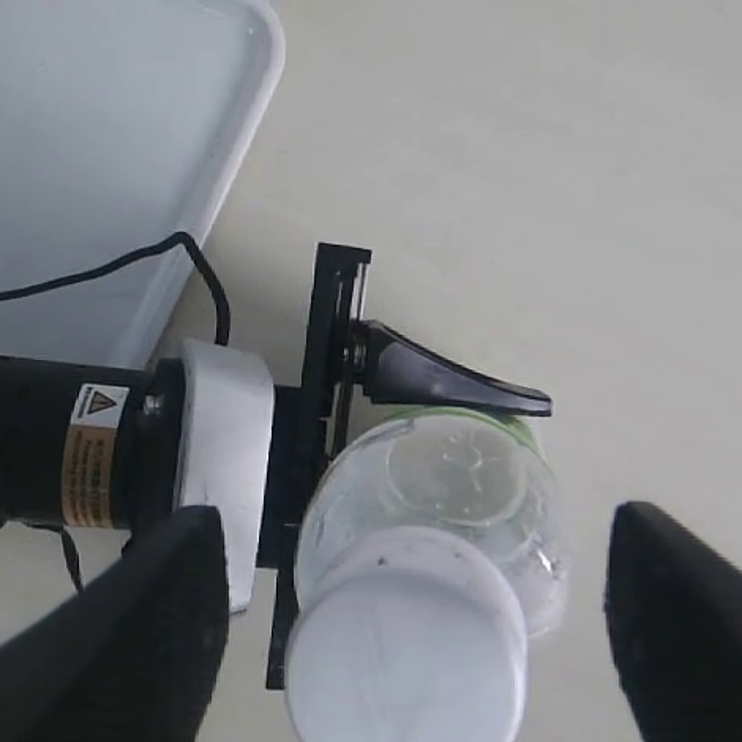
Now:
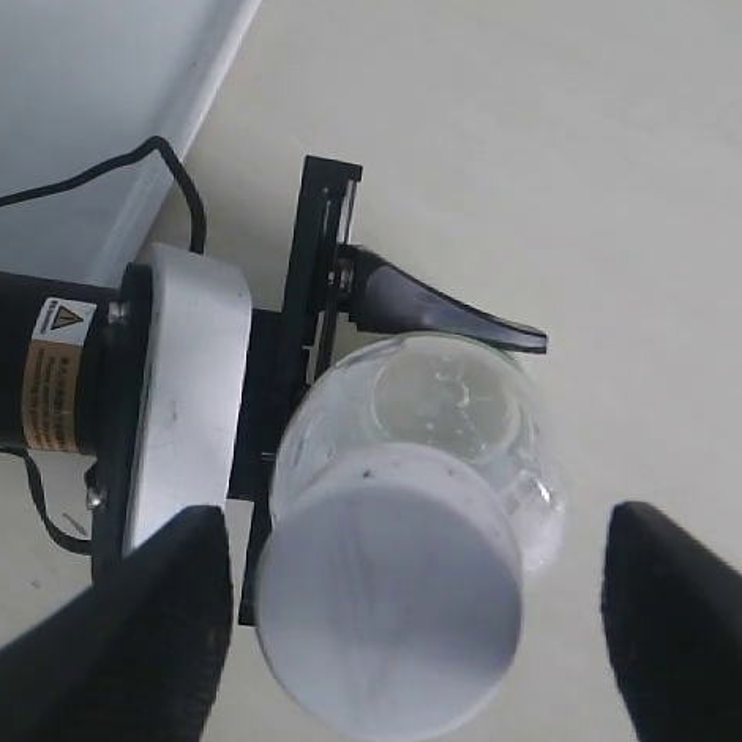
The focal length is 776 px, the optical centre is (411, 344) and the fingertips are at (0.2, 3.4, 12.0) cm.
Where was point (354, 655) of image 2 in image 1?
[375, 733]
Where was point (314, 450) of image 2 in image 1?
[335, 529]
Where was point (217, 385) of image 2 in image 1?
[244, 467]
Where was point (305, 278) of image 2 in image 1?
[321, 354]
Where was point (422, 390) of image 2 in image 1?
[432, 470]
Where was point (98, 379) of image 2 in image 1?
[134, 463]
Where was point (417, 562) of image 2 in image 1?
[427, 643]
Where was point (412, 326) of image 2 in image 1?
[423, 397]
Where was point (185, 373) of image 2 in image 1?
[215, 457]
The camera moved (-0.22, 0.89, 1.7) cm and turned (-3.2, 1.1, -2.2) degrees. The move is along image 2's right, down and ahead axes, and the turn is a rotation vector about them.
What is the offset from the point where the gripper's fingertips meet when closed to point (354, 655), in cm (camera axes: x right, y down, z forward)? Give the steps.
Match in image 1: (375, 733)
Lens distortion: small, but there's too little parallax to triangulate reliably
Depth ~ 10.9 cm
Right of the camera = (x - centre x) * depth / focal length = (354 - 411) * 10.9 / 776 = -0.8 cm
Down from the camera = (y - centre y) * depth / focal length = (655 - 344) * 10.9 / 776 = 4.4 cm
Offset = (right, down, depth) - fingertips = (-0.8, 4.4, 10.9) - (0.2, 3.4, 12.0) = (-1.0, 1.0, -1.1) cm
Would the fingertips close on that exact spot? yes
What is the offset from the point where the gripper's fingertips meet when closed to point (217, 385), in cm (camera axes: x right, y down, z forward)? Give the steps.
Match in image 1: (244, 467)
Lens distortion: small
With the camera's turn undone = (244, 467) rotated by (3.2, -1.1, 2.2) degrees = (226, 417)
Parallax in y = 417 - 385 = 32 px
Pixels from centre = 417 - 344 = 73 px
Depth = (focal length * move down - pixels from centre * move ahead) / parallax = (776 * 0.89 - 73 * 1.7) / 32 = (690.64 - 124.1) / 32 = 566.54 / 32 = 17.7 cm
Right of the camera = (x - centre x) * depth / focal length = (217 - 411) * 17.7 / 776 = -4.4 cm
Down from the camera = (y - centre y) * depth / focal length = (385 - 344) * 17.7 / 776 = 0.9 cm
Offset = (right, down, depth) - fingertips = (-4.4, 0.9, 17.7) - (0.2, 3.4, 12.0) = (-4.6, -2.5, 5.7) cm
Would the fingertips close on that exact spot? no
